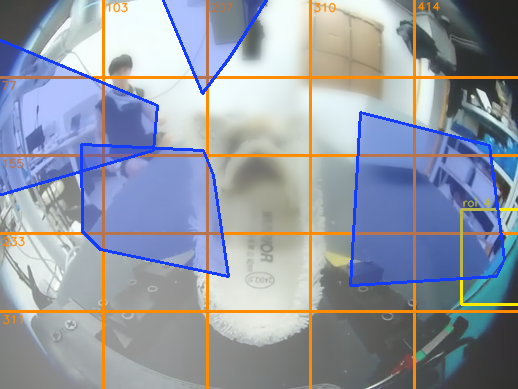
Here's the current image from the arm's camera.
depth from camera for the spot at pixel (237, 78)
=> about 120.3 centimetres
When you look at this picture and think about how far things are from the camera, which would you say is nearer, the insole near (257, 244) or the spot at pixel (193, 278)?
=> the spot at pixel (193, 278)
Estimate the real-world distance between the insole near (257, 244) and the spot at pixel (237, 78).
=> about 147.7 centimetres
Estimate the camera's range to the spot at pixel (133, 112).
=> about 100.0 centimetres
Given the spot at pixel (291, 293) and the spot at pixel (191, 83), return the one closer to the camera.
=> the spot at pixel (291, 293)
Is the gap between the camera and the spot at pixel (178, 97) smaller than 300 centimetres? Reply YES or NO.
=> YES
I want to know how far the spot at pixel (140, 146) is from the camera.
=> about 111.0 centimetres
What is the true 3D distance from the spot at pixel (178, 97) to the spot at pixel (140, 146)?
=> about 56.0 centimetres
